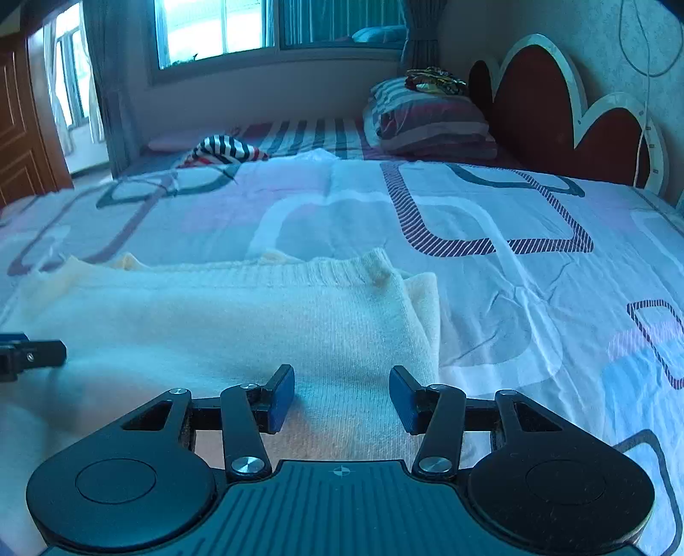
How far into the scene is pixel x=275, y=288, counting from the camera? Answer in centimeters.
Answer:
23
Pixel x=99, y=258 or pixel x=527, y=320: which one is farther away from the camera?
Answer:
pixel x=99, y=258
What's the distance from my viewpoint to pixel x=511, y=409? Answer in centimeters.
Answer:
7
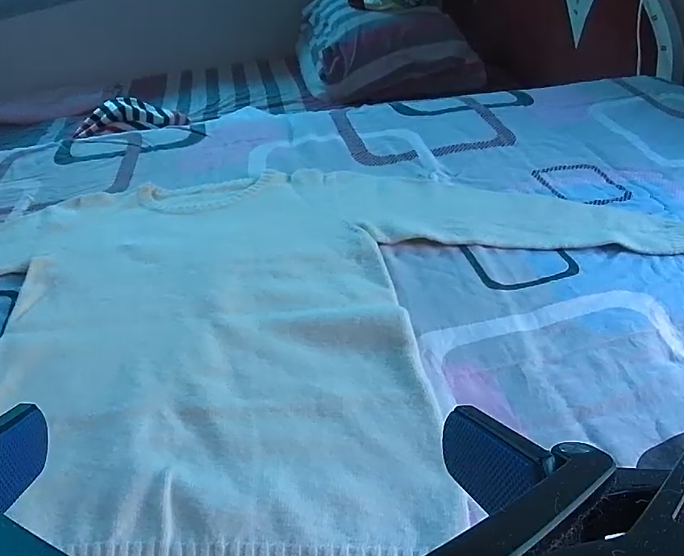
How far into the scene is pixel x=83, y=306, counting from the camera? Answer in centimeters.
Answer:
55
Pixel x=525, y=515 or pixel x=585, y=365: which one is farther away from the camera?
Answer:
pixel x=585, y=365
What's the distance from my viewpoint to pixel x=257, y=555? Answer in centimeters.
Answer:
33
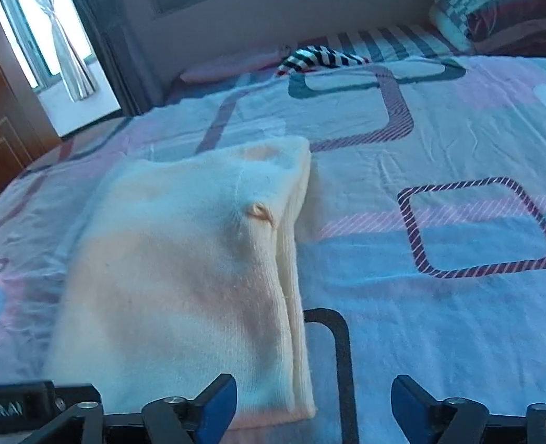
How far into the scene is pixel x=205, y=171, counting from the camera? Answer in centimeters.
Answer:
34
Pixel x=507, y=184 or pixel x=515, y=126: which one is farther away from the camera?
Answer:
pixel x=515, y=126
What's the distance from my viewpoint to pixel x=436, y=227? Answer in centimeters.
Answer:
27
